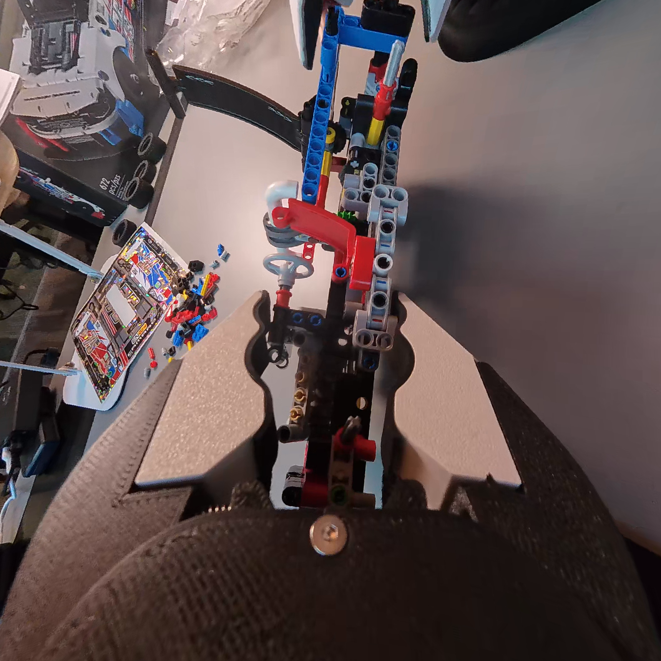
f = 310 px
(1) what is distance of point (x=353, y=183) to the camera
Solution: 14.4 cm.
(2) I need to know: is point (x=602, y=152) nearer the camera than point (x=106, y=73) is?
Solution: Yes.
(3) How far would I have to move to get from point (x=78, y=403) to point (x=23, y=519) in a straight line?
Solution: 17.1 cm.
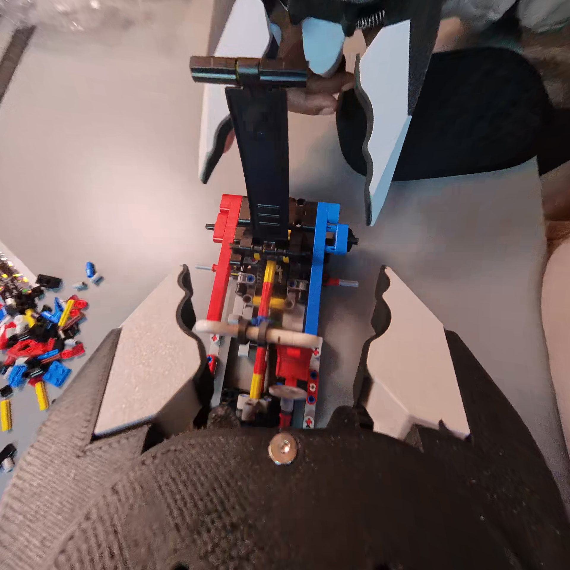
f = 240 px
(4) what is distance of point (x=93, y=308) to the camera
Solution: 21.9 cm.
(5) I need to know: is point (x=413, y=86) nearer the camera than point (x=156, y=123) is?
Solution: Yes.
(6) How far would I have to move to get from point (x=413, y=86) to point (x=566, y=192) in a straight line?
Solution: 22.9 cm.
